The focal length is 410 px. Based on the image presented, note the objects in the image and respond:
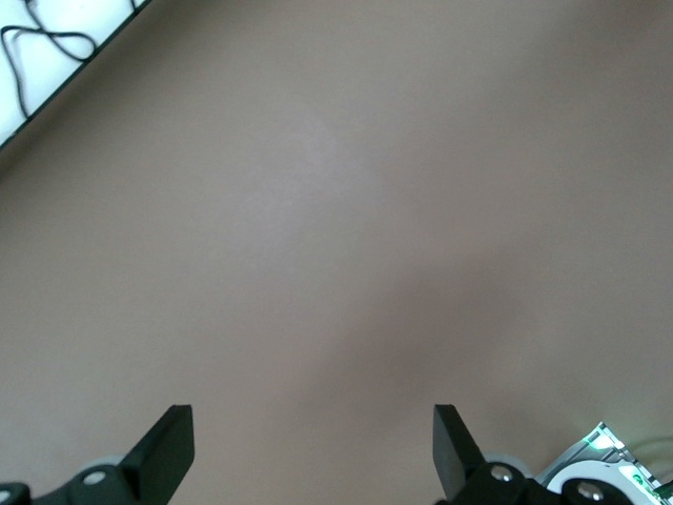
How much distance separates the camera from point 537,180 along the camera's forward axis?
544 millimetres

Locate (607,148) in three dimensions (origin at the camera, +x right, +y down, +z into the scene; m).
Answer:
(0.358, -0.145, 0.541)

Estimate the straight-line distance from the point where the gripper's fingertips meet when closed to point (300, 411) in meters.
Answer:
0.45

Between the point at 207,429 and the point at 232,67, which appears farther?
the point at 207,429

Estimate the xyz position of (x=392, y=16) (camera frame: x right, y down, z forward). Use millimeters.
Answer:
(70, -317, 533)

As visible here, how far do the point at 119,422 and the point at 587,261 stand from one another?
0.70 m

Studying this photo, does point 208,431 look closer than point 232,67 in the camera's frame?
No

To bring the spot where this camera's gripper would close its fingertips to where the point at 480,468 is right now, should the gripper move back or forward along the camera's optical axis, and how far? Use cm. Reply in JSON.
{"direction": "back", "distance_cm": 5.4}

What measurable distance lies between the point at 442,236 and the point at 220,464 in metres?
0.45

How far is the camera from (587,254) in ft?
1.81

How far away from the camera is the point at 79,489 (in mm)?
101

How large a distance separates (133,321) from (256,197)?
0.820ft

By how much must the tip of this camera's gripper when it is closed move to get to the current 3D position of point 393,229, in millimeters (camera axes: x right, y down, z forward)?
(84, -99, 392)

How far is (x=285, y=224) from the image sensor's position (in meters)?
0.56

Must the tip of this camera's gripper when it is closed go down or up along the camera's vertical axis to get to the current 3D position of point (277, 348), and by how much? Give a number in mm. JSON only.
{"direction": "down", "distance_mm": 67}

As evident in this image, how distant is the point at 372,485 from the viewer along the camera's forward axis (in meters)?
0.58

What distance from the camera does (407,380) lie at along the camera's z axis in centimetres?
57.0

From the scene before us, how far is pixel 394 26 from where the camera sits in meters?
0.54

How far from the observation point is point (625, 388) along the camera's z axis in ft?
1.85

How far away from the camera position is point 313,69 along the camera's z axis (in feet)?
1.78

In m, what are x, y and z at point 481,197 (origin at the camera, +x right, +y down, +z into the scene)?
(0.191, -0.081, 0.548)

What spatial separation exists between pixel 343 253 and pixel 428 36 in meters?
0.31

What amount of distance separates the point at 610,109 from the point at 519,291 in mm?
270

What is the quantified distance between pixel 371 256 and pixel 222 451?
0.35 m
